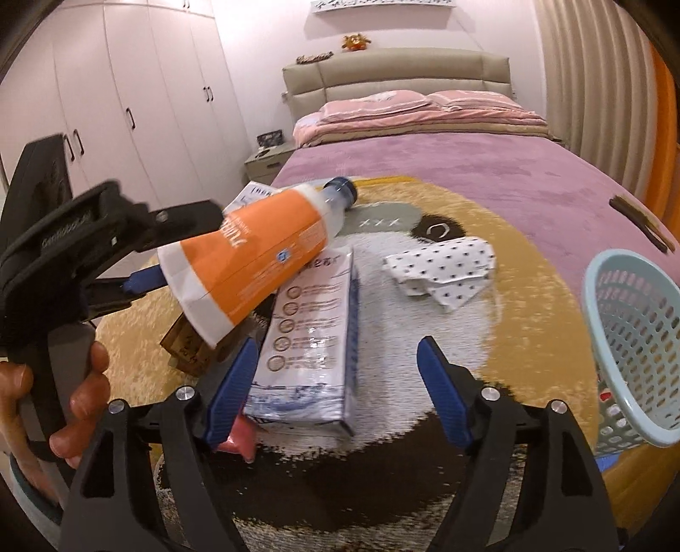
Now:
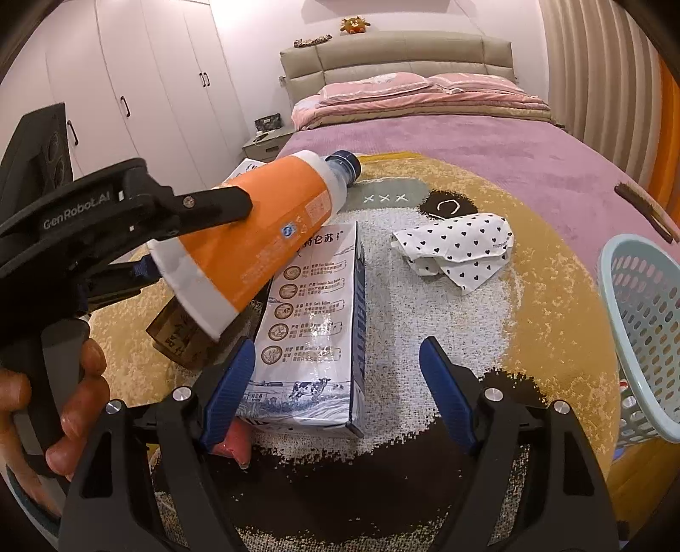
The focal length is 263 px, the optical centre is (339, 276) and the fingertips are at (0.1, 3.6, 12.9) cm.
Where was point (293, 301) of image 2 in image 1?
[295, 317]
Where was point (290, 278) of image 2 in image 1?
[292, 297]
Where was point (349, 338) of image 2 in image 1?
[343, 350]
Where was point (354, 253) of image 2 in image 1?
[349, 275]
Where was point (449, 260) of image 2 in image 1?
[434, 282]
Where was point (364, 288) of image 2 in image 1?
[357, 306]
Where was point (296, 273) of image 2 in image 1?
[297, 292]
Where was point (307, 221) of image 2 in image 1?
[302, 247]
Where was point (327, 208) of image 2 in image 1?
[322, 236]
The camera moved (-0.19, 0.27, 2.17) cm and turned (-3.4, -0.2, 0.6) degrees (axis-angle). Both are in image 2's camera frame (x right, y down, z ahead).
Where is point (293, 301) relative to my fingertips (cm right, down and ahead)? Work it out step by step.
Match in image 1: (295, 317)
Lens distortion: small
Corrected for the turn = (295, 317) rotated by (3.4, 0.2, -0.6) degrees = (297, 302)
Parallax in x = 297 − 293 = 4 px, too small to triangulate
Estimated depth ≈ 14.2 cm
Right of the camera = (x − centre x) × depth ÷ focal length = (293 − 339) × 14.2 ÷ 263 = -2.5 cm
Down from the camera = (y − centre y) × depth ÷ focal length = (301 − 276) × 14.2 ÷ 263 = 1.3 cm
Offset = (right, down, depth) − fingertips = (-2.5, 1.3, 14.2) − (0.1, 3.6, 12.9) = (-2.6, -2.3, 1.3) cm
Between the fingers? no
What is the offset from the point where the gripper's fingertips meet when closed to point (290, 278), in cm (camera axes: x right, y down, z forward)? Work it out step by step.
Match in image 1: (292, 297)
Lens distortion: small
Corrected for the turn = (292, 297) rotated by (3.4, 0.2, -0.6) degrees = (293, 282)
Parallax in y = 282 − 278 = 4 px, too small to triangulate
Estimated depth ≈ 15.5 cm
Right of the camera = (x − centre x) × depth ÷ focal length = (290 − 339) × 15.5 ÷ 263 = -2.9 cm
Down from the camera = (y − centre y) × depth ÷ focal length = (278 − 276) × 15.5 ÷ 263 = 0.1 cm
Offset = (right, down, depth) − fingertips = (-2.9, 0.1, 15.5) − (0.1, 3.6, 12.9) = (-3.0, -3.5, 2.6) cm
Between the fingers? no
